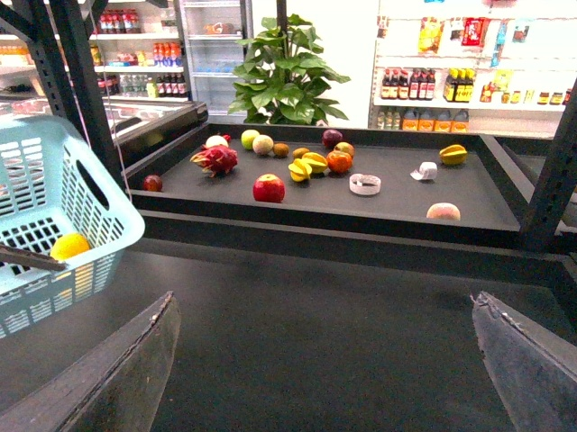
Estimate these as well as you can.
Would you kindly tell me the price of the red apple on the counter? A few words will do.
Can't tell from the photo.
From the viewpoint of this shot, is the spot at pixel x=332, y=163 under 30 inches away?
Nope
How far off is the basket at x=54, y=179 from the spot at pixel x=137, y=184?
21.2 inches
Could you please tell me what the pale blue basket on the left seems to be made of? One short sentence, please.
It seems to be made of plastic.
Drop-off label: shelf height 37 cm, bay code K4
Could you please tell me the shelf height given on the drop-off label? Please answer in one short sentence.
The shelf height on the label is 37 cm.
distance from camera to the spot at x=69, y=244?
22.2 inches
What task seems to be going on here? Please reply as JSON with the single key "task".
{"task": "picking up fruit and placing it in a shopping basket"}
